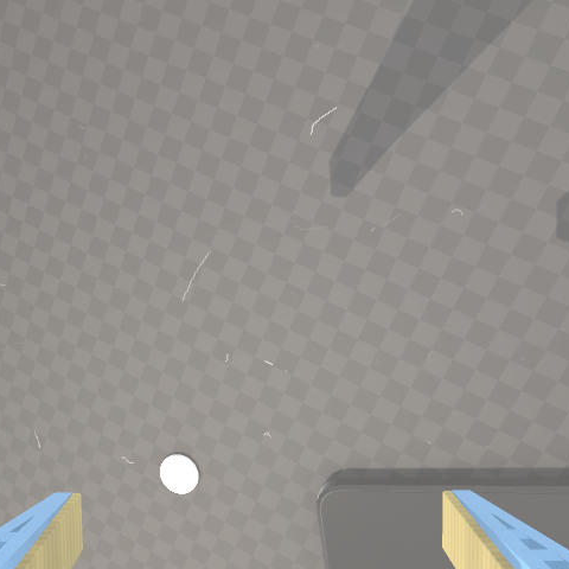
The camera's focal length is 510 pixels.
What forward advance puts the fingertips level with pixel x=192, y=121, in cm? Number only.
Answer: 10.0
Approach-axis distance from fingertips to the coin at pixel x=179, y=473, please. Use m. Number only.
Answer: 0.117
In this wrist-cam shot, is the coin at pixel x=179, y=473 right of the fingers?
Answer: nope
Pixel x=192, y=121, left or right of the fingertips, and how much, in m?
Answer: left: 0.027
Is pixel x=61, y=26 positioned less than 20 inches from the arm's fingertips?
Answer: yep
